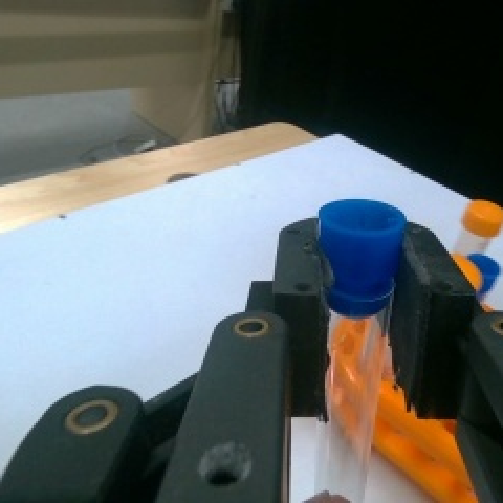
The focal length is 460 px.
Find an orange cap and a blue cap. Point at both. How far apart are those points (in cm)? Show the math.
Orange cap: pixel (483, 219), depth ≈ 23.7 cm
Blue cap: pixel (363, 286), depth ≈ 9.6 cm
Offset in the image plane ≈ 8.5 cm
Depth offset = 23.7 − 9.6 = 14.1 cm
Straight-line distance = √(offset in the image plane² + depth offset²) = √(8.5² + 14.1²) = 16.5 cm
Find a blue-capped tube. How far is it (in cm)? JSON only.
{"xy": [359, 258], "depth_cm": 9.3}
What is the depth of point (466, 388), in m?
0.08
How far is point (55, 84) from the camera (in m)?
1.43
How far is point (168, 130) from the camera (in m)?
2.01
